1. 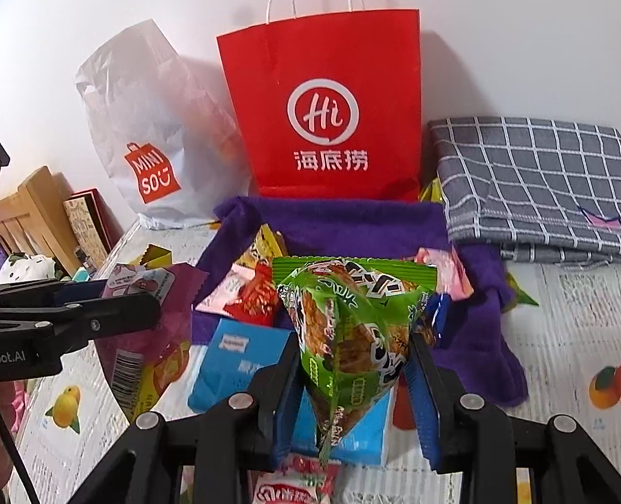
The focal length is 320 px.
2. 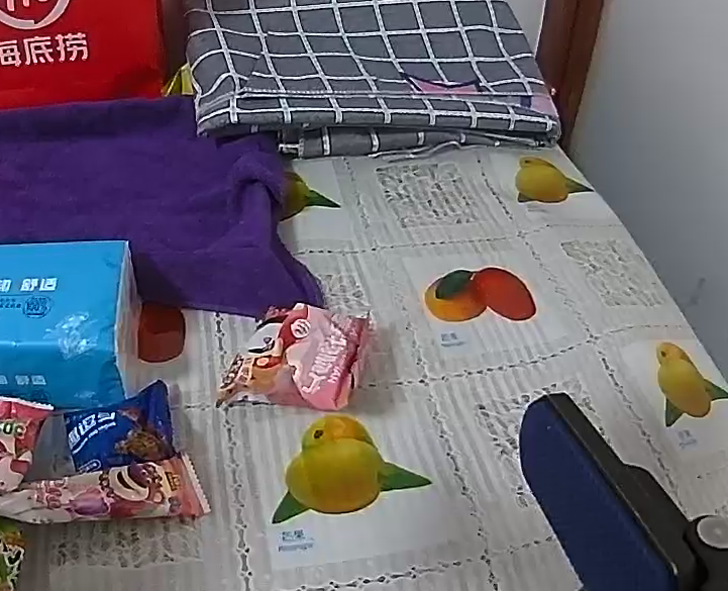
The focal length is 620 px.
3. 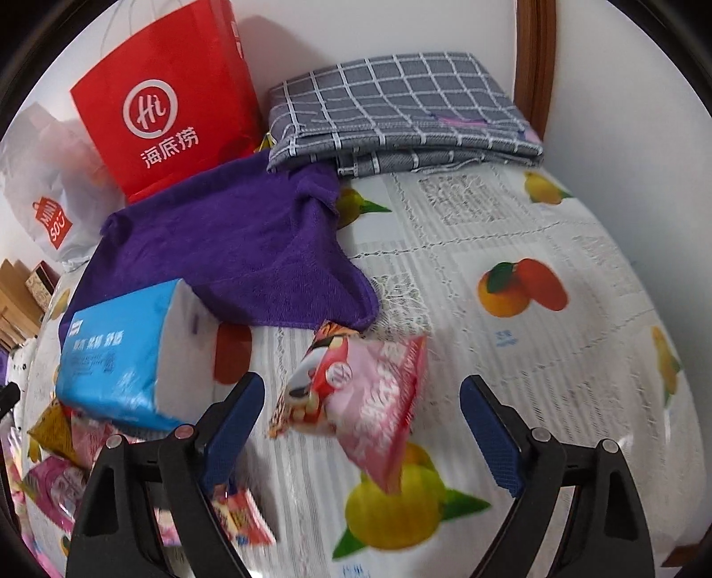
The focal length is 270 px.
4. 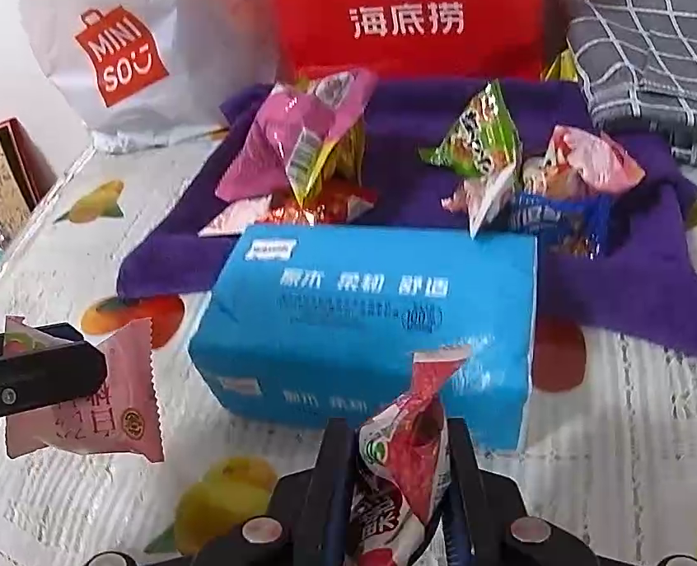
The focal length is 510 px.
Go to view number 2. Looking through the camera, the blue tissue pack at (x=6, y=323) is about 29.7 cm away.
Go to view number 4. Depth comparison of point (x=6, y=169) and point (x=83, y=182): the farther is point (x=6, y=169).
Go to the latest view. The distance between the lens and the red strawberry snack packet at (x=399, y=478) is 9.8 cm.
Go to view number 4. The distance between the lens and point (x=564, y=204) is 27.6 cm.
